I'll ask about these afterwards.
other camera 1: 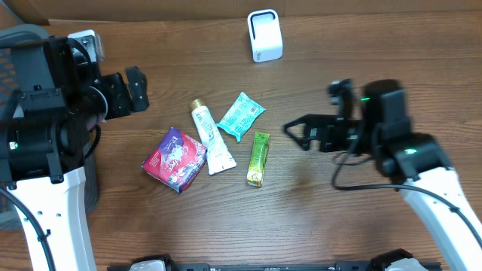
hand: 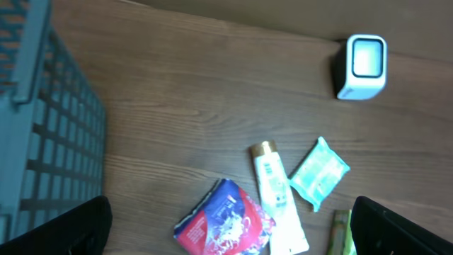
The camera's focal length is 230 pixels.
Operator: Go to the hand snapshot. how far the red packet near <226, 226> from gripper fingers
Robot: Something like 30.6cm.
